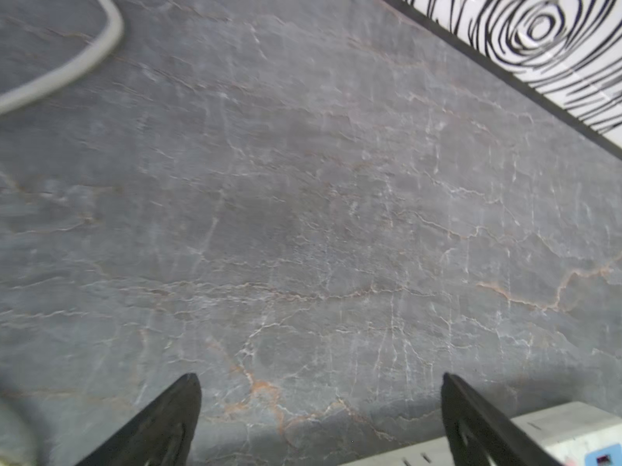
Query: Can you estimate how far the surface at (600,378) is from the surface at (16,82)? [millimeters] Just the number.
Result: 445
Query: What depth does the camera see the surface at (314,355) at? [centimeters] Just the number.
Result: 16.0
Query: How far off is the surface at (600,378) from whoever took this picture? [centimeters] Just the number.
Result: 20.5
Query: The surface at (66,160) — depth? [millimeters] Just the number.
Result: 149
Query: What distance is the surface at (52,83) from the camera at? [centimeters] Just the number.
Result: 15.3
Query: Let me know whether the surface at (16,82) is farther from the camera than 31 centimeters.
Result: No
